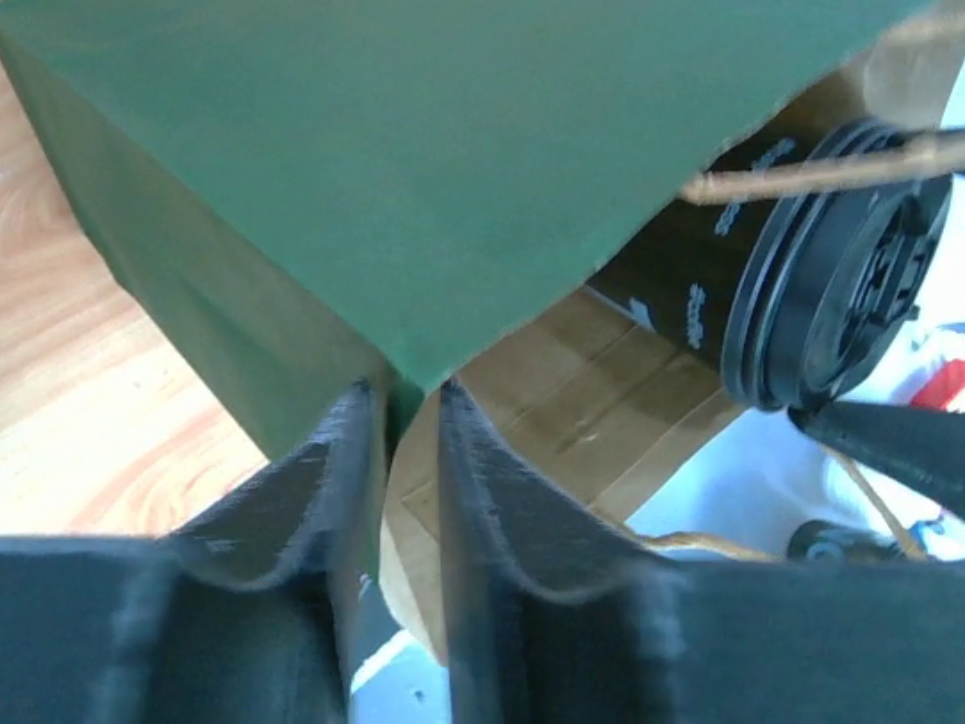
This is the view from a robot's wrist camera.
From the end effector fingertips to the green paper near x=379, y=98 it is 0.08 metres.
